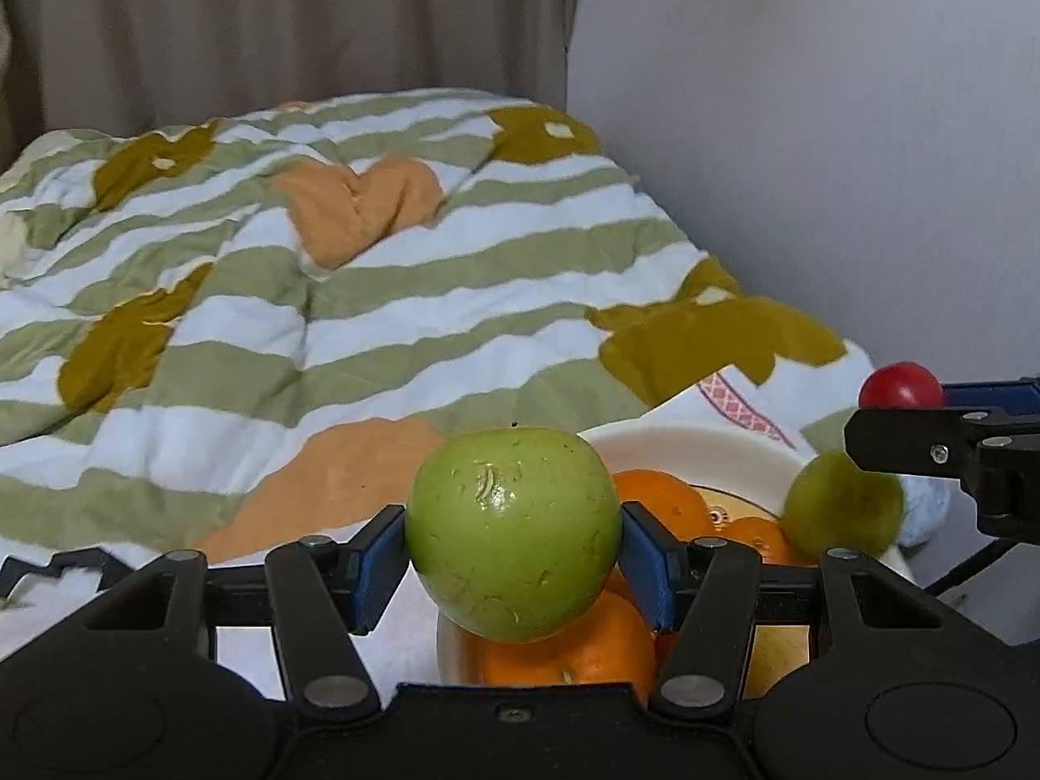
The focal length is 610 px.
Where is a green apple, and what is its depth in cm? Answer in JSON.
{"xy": [514, 516], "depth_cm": 12.4}
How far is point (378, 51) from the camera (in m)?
1.12
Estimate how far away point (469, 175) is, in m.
0.82
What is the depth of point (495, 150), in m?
0.88
